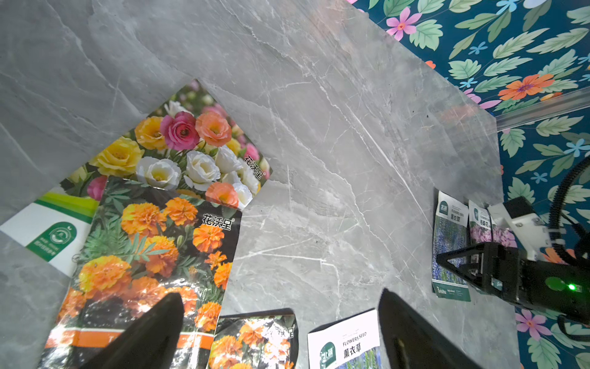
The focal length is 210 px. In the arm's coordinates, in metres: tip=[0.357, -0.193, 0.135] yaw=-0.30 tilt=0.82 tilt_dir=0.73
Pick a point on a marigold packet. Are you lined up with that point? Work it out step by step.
Marigold packet: pixel (158, 247)
Going straight down, the gripper lands at: (227, 267)
Gap right in the image ~ -0.057 m
Gap up in the image ~ 0.018 m
Image right, in the arm's axes = (cos(yaw), sin(yaw)) = (cos(-0.30), sin(-0.30)) = (0.955, -0.296)
Image up, in the arm's axes = (-sin(yaw), cos(yaw)) = (0.296, 0.955)
Move = gap right * image right + gap up * image up = -0.057 * (0.955, -0.296) + 0.018 * (0.296, 0.955) = (-0.049, 0.034) m
Goal = tip + move = (0.357, -0.193) + (-0.049, 0.034) = (0.308, -0.159) m
Length of the move = sqrt((-0.049)**2 + 0.034**2) = 0.060 m
Lined up (within 0.02 m)? 0.060 >= 0.02, so no
